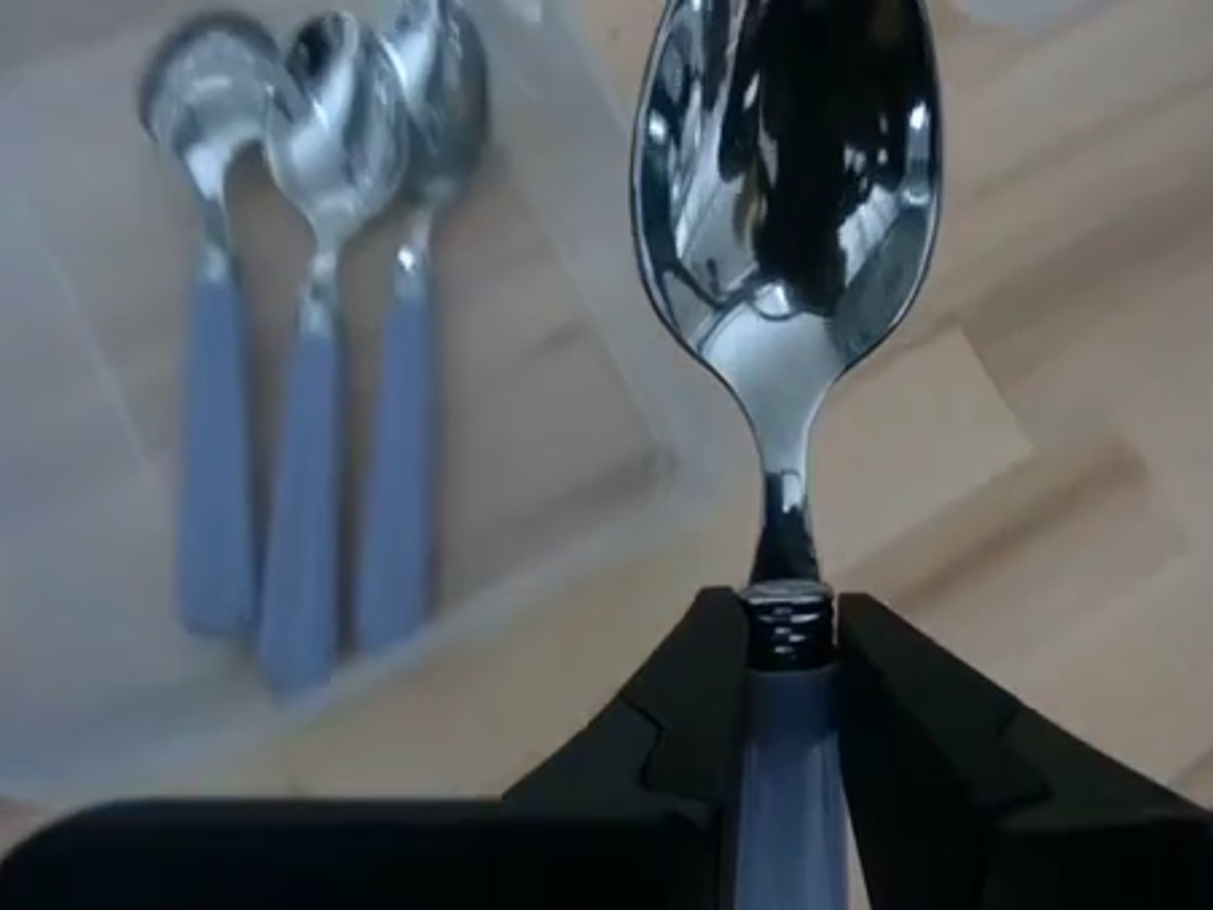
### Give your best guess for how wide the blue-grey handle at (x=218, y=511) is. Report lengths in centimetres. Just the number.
1.5

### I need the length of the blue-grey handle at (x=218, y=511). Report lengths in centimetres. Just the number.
8.8

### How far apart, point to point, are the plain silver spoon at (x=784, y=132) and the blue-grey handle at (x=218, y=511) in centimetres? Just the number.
16.1

